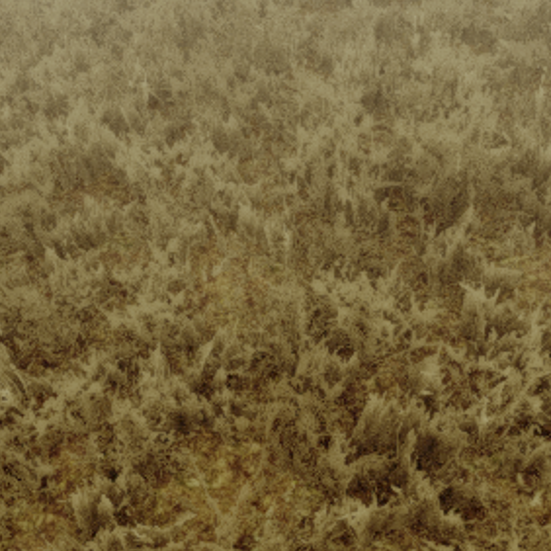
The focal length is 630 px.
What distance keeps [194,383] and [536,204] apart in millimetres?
2191

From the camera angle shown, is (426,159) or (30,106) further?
(30,106)

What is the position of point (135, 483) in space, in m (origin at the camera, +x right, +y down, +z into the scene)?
(-0.66, 0.97, 2.80)

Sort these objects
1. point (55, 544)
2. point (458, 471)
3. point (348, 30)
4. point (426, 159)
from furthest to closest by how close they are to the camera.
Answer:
point (348, 30), point (426, 159), point (458, 471), point (55, 544)

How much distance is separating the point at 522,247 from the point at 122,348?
2.36 m

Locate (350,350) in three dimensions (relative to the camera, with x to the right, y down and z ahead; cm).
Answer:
(37, 42, 351)

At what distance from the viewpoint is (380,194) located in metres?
4.11

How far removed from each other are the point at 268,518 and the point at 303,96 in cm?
266

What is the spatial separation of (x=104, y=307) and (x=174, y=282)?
0.46 m

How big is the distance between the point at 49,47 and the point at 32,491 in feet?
14.1

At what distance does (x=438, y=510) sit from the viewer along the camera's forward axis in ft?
8.82

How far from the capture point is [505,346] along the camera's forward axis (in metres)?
3.28

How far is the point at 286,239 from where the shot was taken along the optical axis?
385 centimetres

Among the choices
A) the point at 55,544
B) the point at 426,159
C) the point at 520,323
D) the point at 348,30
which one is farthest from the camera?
the point at 348,30

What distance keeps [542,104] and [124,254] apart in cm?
279

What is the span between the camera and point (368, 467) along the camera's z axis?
113 inches

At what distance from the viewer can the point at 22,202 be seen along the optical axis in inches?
155

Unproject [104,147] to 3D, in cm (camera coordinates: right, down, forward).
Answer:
(-125, -91, 438)

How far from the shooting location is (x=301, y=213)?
165 inches

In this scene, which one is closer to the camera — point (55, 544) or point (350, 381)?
point (55, 544)

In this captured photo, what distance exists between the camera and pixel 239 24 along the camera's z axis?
190 inches

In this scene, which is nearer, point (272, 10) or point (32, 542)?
point (32, 542)

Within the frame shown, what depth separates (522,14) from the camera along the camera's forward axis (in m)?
5.23
